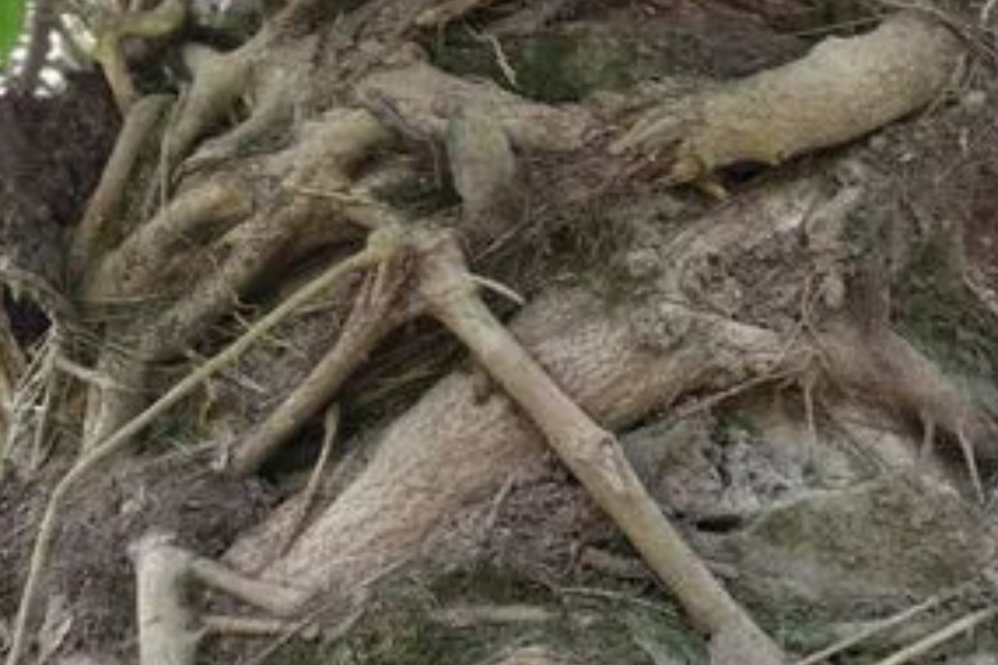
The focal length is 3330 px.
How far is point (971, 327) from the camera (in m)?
1.84
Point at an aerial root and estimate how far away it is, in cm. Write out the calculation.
Location: (800, 103)
Endpoints: (632, 159), (961, 47)
Apparent size = √((961 − 632)² + (159 − 47)²) = 348 px
True size ≈ 19.0 cm
Depth = focal length × true size ÷ apparent size = 3330 × 19.0 ÷ 348 = 181.8 cm
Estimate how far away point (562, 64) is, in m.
1.88
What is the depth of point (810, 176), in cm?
182.0
